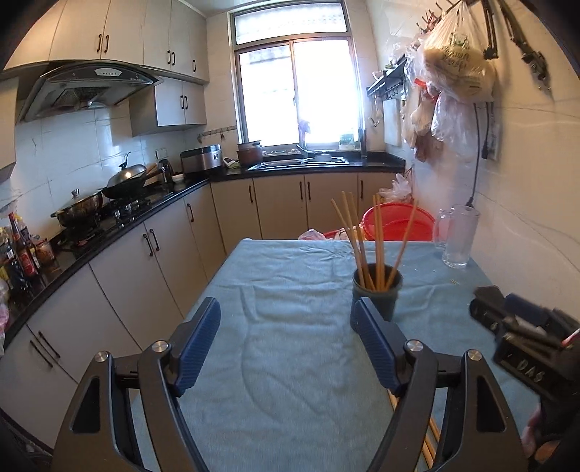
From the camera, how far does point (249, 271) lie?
1.765ft

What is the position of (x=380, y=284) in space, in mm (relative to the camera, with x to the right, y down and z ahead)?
(146, 68, 330)

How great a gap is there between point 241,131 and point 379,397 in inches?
85.86

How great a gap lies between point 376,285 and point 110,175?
1674 millimetres

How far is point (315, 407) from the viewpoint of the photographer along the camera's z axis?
0.775 feet

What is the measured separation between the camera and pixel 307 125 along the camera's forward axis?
155.5cm

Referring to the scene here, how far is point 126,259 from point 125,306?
0.222 m

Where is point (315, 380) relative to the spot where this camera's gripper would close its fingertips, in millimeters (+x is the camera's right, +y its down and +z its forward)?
(39, 165, 144)

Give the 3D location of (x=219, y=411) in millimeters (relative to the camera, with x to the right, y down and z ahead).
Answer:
(-95, 233, 230)

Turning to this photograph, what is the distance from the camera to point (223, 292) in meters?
0.470

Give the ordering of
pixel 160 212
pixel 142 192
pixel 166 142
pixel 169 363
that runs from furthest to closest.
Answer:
pixel 166 142
pixel 142 192
pixel 160 212
pixel 169 363

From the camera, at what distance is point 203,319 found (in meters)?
0.094

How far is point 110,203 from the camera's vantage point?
103.8 centimetres

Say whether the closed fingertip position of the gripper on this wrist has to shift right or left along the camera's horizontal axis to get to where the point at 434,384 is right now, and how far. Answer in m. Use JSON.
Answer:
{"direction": "right", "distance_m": 0.048}

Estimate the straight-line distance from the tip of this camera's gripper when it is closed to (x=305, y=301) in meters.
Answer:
0.313

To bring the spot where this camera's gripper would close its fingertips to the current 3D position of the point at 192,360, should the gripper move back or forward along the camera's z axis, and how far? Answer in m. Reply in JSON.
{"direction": "back", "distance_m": 0.057}

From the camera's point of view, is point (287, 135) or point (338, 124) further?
point (287, 135)

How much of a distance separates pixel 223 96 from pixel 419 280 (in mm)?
2153

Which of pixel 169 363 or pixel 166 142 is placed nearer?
pixel 169 363

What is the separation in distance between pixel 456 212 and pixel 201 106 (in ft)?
7.103

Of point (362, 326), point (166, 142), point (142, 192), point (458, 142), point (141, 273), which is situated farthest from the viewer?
point (166, 142)

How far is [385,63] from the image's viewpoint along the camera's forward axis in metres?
1.210

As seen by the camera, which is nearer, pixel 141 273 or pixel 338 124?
pixel 141 273

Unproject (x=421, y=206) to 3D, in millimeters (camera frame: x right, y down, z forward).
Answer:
(744, -200, 1075)

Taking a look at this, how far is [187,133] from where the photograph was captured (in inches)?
75.76

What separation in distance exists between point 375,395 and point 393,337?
0.807ft

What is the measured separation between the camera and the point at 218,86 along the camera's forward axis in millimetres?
1677
